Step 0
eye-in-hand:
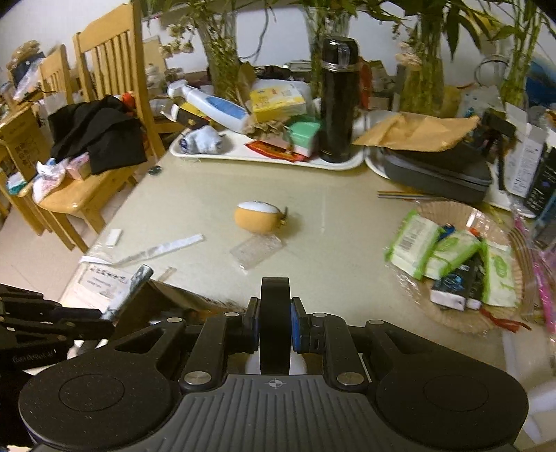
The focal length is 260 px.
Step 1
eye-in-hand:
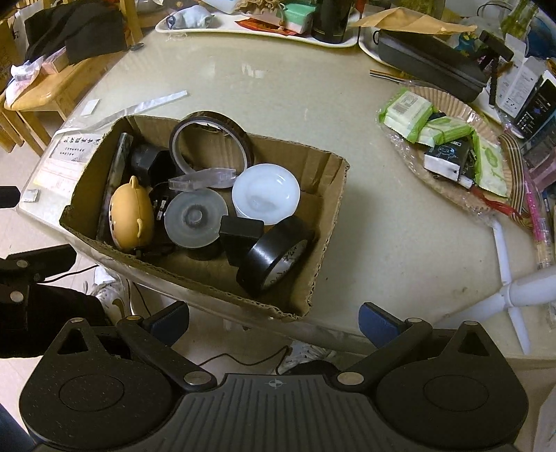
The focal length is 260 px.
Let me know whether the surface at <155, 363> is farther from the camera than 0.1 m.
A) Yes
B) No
B
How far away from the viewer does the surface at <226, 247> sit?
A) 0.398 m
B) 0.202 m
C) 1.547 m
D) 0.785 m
B
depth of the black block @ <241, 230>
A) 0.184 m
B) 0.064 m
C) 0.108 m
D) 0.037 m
A
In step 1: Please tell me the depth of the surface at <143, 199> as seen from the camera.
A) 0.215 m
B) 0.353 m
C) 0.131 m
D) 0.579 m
A
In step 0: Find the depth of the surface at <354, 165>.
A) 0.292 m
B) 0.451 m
B
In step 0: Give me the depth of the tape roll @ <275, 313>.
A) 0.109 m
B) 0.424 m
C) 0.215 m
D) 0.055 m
A
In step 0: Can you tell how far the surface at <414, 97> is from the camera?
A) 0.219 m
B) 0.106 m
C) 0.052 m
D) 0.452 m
D
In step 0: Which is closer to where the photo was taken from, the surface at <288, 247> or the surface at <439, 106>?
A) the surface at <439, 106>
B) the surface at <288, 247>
B
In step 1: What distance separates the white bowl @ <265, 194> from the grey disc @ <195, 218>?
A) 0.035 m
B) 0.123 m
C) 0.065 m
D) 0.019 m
C
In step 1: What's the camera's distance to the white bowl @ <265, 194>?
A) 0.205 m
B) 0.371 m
A
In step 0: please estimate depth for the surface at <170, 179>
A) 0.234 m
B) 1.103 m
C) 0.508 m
C
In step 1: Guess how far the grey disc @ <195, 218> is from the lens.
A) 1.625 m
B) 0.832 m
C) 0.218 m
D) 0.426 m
C
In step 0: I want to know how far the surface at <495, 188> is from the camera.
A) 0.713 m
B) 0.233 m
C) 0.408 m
C
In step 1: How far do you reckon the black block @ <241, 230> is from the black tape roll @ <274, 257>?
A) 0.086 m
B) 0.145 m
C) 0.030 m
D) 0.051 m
C
